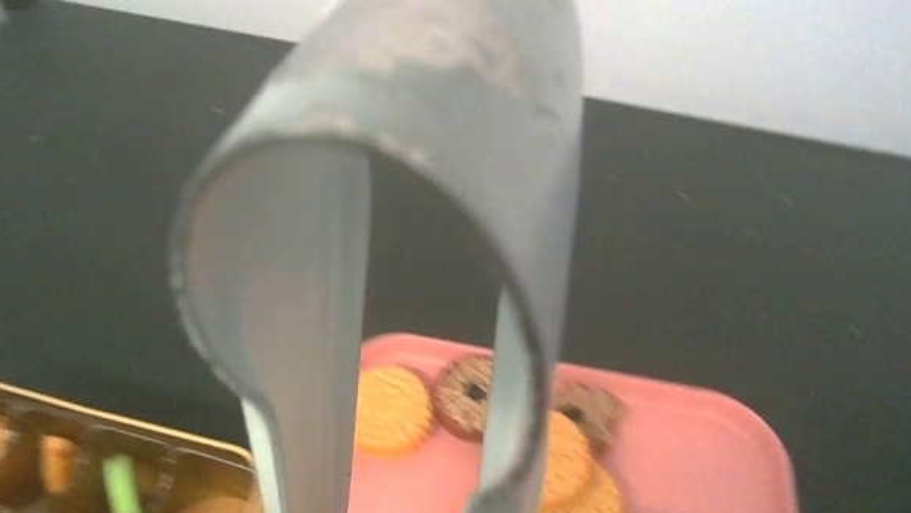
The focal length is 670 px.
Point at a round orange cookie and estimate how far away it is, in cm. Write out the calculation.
Position in the image: (394, 405)
Opposite edges: (394, 366), (394, 454)
Apparent size = 454 - 366 = 88 px
True size ≈ 4.6 cm
Depth = focal length × true size / apparent size = 670 × 4.6 / 88 = 35.0 cm
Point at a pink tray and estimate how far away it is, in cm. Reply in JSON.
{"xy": [699, 467], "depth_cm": 31.7}
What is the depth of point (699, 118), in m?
0.51
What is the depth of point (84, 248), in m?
0.46
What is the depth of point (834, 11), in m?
0.43
